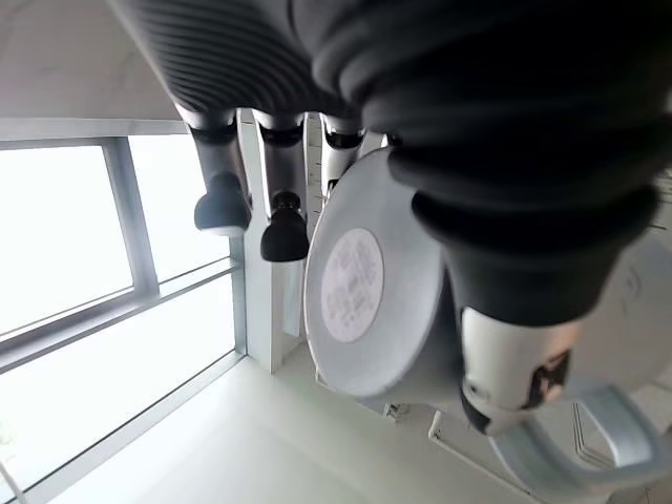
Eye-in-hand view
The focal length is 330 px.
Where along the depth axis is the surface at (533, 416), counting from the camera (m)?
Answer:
The depth is 0.097 meters.
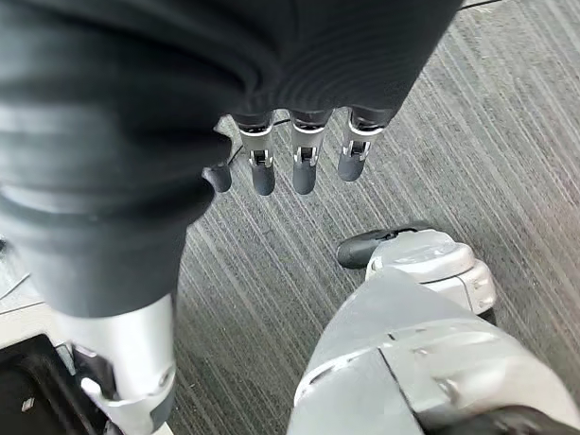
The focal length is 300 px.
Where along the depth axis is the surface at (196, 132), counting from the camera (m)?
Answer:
The depth is 0.066 meters.
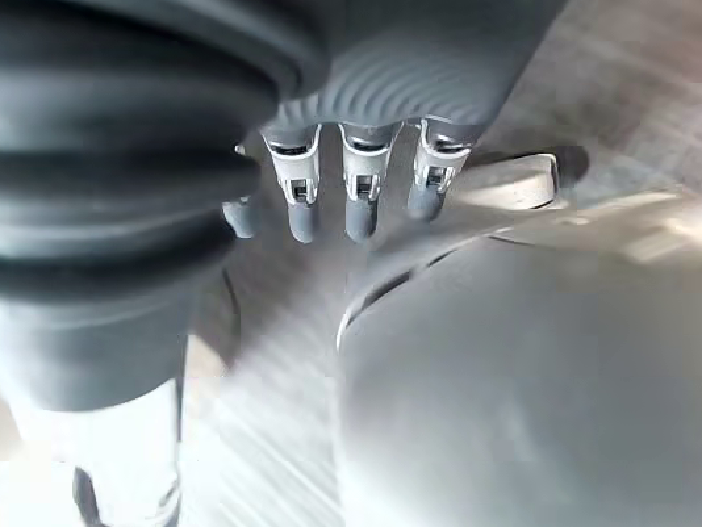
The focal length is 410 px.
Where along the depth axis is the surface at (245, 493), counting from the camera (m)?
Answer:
The depth is 0.834 meters.
